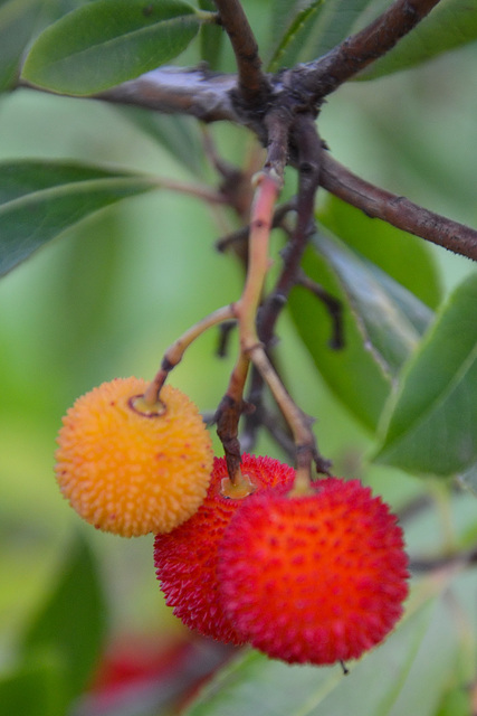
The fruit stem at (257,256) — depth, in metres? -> 0.145 metres
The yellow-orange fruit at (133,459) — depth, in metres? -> 0.155 metres
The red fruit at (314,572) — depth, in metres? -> 0.148 metres
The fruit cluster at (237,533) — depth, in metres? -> 0.152 metres
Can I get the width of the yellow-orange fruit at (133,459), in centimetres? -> 1.8 centimetres
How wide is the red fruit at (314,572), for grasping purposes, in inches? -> 0.8 inches
